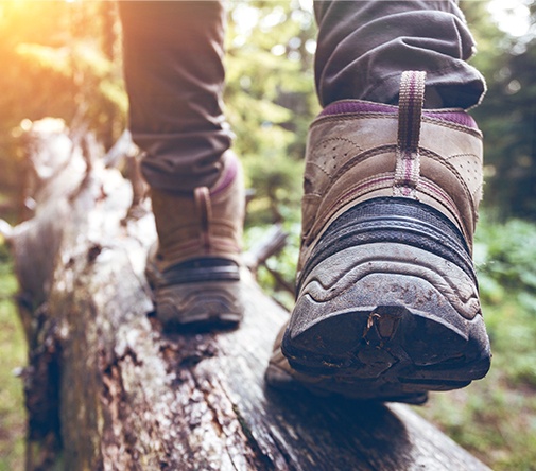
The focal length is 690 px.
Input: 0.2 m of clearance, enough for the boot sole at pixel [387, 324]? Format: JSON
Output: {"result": true}
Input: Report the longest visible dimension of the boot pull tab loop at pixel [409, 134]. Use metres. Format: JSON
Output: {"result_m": 0.063}
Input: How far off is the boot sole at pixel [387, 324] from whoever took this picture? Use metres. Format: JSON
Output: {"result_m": 0.317}
